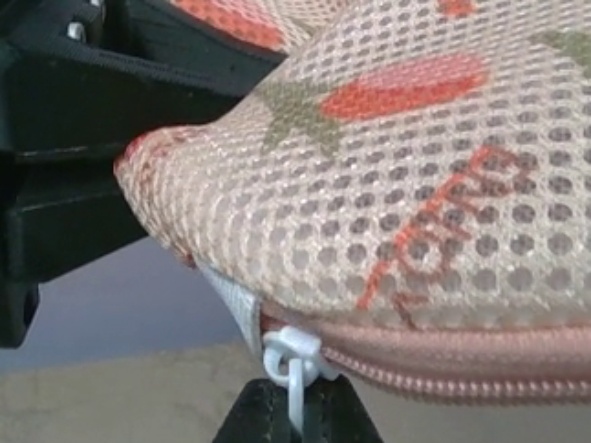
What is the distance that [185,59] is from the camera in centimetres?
16.0

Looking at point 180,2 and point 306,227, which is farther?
point 180,2

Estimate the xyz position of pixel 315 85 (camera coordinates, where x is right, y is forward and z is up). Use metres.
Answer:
(0.003, 0.106, 0.020)

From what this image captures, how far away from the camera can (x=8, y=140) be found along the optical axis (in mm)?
126

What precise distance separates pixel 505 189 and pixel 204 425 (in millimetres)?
535

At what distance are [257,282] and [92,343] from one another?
58.8 cm

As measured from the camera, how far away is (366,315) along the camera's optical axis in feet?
0.253

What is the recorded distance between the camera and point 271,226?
8.6 centimetres

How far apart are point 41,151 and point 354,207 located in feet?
0.236

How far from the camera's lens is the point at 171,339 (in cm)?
66.8

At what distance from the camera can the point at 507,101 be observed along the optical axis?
0.274ft

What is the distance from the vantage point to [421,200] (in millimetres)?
78

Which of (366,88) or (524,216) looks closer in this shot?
(524,216)

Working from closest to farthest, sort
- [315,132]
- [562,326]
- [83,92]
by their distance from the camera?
1. [562,326]
2. [315,132]
3. [83,92]

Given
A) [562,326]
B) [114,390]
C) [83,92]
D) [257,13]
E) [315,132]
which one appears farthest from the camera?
[114,390]

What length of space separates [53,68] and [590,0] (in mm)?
87

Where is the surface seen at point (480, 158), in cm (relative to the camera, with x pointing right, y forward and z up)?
(2.0, 7.8, 0.7)

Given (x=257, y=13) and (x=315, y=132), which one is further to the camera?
(x=257, y=13)

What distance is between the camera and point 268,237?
8.5cm

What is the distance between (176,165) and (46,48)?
0.124 ft

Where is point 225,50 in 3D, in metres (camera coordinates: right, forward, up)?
(-0.015, 0.156, 0.038)

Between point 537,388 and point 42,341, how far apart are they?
1.974ft

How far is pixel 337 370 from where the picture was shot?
0.088 metres
